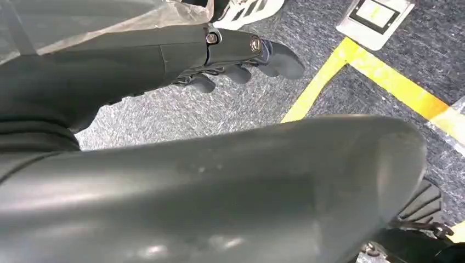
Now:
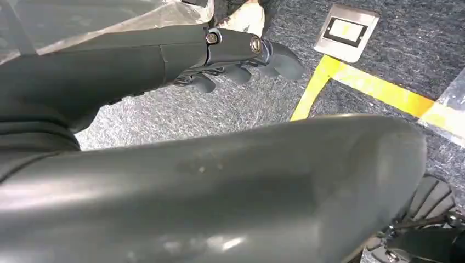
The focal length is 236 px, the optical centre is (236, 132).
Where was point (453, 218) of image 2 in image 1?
[440, 229]
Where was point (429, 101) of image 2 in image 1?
[444, 105]
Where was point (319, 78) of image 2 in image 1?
[335, 61]
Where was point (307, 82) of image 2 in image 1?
[322, 64]
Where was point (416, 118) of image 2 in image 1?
[425, 120]
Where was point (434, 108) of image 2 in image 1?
[446, 112]
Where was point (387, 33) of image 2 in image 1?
[419, 23]
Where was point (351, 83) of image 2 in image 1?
[367, 72]
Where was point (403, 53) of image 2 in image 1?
[430, 49]
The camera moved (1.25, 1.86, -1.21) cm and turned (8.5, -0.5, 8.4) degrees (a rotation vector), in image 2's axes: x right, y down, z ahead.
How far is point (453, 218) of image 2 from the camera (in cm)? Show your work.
Match in image 1: (440, 229)
Lens distortion: small
Corrected for the turn = (440, 229) rotated by (-8.5, 0.5, -8.4) degrees = (473, 239)
Parallax in y = 239 - 218 = 21 px
Pixels from centre = 239 - 132 = 107 px
Depth = (focal length * move down - pixels from centre * move ahead) / parallax = (236 * 1.86 - 107 * (-1.21)) / 21 = (438.96 - (-129.47)) / 21 = 568.43 / 21 = 27.1 cm
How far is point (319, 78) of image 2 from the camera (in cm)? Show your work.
Match in image 1: (335, 61)
Lens distortion: small
Corrected for the turn = (335, 61) rotated by (-8.5, 0.5, -8.4) degrees = (325, 84)
Parallax in x = 325 - 319 = 6 px, too small to triangulate
Depth by eye ≈ 61.1 cm
